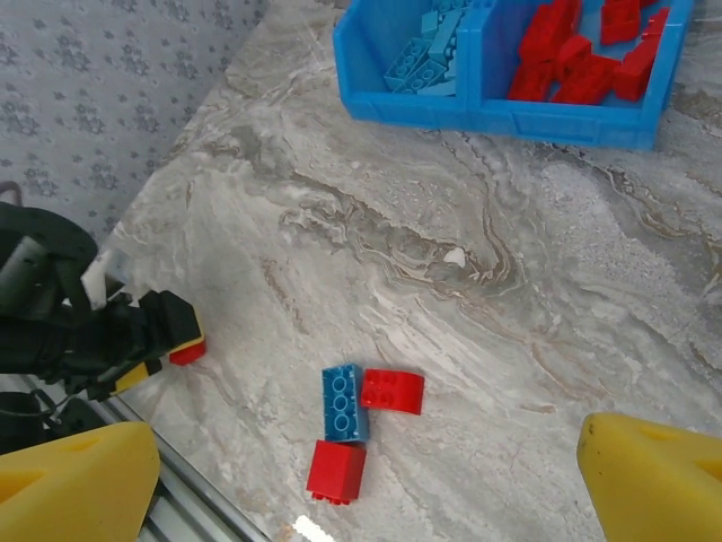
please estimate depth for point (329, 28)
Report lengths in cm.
66 cm
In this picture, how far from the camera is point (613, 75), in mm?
393 mm
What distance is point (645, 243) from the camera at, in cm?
35 cm
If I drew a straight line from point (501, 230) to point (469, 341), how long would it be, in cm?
11 cm
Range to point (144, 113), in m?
0.71 m
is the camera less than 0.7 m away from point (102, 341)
Yes
